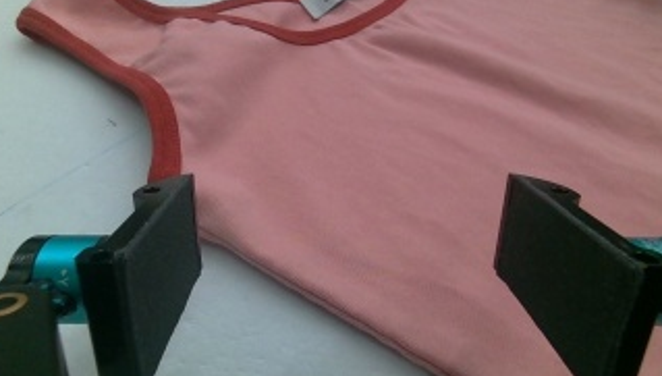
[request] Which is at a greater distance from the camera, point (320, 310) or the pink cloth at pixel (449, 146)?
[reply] The pink cloth at pixel (449, 146).
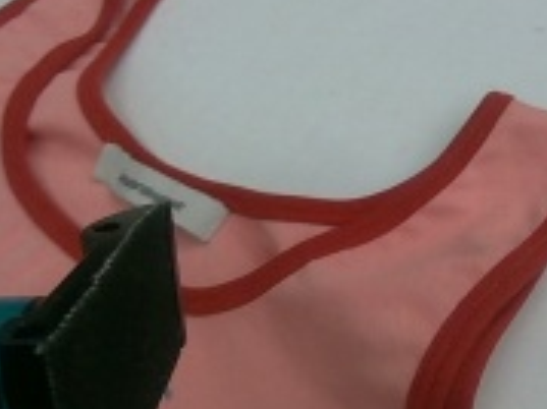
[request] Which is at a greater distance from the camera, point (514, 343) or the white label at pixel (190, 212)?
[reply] The white label at pixel (190, 212).
